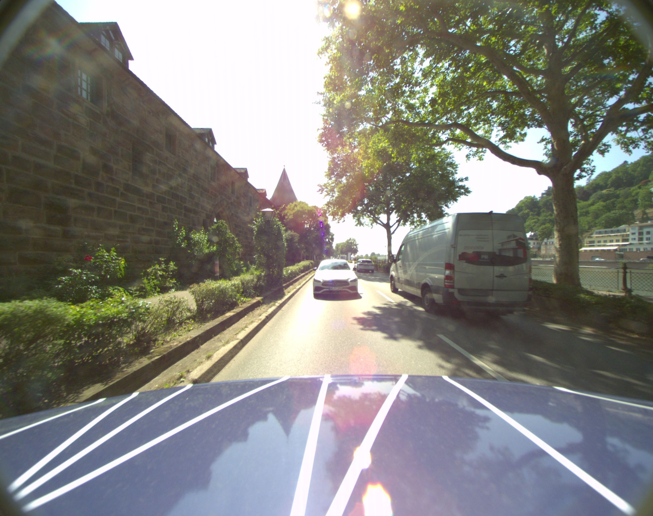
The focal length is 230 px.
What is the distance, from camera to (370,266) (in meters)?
23.5

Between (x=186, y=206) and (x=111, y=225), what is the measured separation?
16.2 feet

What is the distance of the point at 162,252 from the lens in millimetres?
11612

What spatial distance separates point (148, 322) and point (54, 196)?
7738 millimetres

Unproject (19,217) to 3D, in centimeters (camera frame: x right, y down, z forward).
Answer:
(-838, -118, 624)

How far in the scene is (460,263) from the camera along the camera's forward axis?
185 inches

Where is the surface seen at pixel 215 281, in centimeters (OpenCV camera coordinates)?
(-610, 112, 1240)

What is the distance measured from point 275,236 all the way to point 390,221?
78.6ft

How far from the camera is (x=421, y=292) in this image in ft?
21.5

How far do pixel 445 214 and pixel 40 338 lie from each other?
3050cm

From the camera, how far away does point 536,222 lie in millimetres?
4389

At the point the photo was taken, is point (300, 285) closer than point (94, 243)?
No

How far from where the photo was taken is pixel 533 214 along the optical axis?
176 inches

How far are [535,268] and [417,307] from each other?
12.4 feet

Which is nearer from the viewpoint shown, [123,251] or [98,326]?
[98,326]

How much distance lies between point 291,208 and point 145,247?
31355 millimetres

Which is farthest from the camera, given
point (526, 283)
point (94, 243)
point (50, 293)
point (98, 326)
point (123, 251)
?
point (123, 251)

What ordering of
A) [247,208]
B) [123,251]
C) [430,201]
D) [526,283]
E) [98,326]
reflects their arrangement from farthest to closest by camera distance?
[430,201] → [247,208] → [123,251] → [526,283] → [98,326]

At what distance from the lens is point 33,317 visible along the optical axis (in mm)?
5056

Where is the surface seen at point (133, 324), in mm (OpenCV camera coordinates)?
(-2303, 758, 2718)

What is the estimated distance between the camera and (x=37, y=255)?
661 centimetres

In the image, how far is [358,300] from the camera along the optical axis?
8860 mm

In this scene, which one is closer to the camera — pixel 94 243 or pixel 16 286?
pixel 16 286
